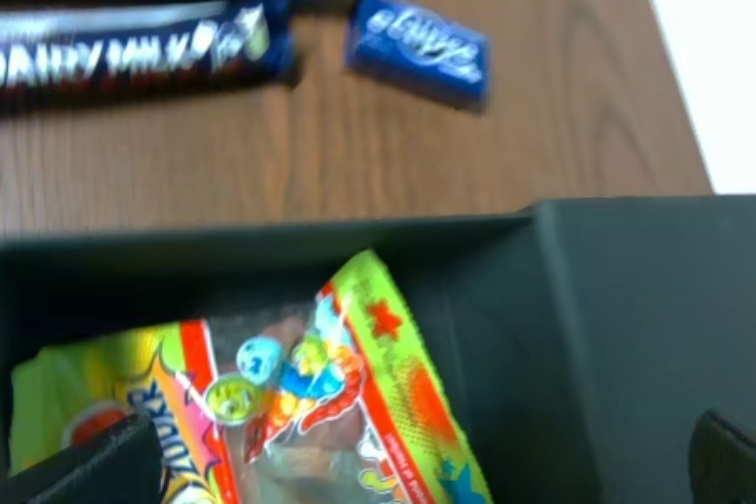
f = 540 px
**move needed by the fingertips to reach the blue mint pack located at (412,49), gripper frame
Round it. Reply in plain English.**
Relative to the gripper's fingertips, the blue mint pack located at (412,49) is positioned 0 cm to the left, 5 cm up and 23 cm forward.

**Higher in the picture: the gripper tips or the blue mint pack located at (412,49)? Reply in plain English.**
In the picture, the blue mint pack located at (412,49) appears higher than the gripper tips.

